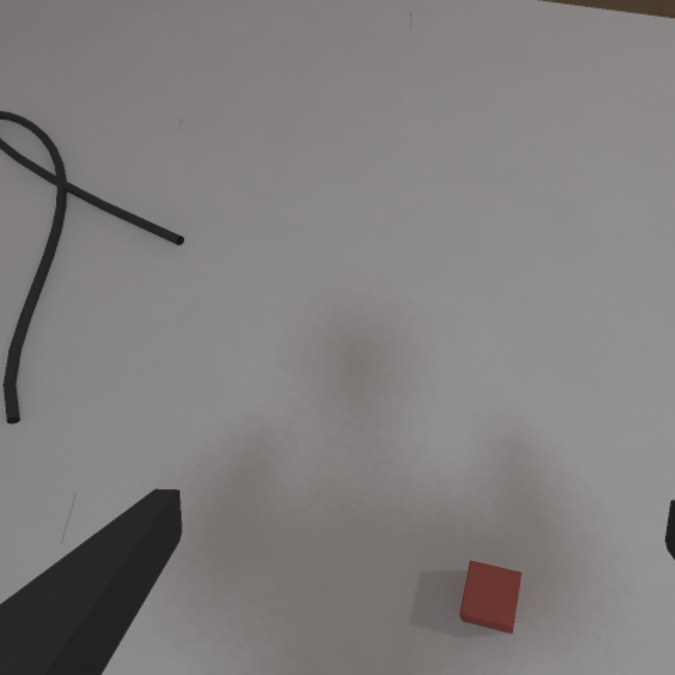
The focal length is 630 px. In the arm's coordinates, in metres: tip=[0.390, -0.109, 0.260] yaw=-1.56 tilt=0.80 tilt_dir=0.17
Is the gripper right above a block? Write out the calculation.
Block: at (491, 596)
Where the gripper would land if it went straight down: (469, 627)
Offset right in the image ≈ 0.009 m
Offset up in the image ≈ 0.008 m
Image right, in the arm's axes = (cos(yaw), sin(yaw)) = (cos(-1.56), sin(-1.56)) = (0.011, -1.000)
Image up, in the arm's axes = (-sin(yaw), cos(yaw)) = (1.000, 0.011)
Move = offset right * image right + offset up * image up = 0.009 * (0.011, -1.000) + 0.008 * (1.000, 0.011) = (0.008, -0.009) m
Goal = tip + move = (0.390, -0.109) + (0.008, -0.009) = (0.398, -0.118) m
Length of the move = sqrt(0.008^2 + (-0.009)^2) = 0.012 m
Lined up (within 0.02 m)? 0.012 < 0.02, so yes
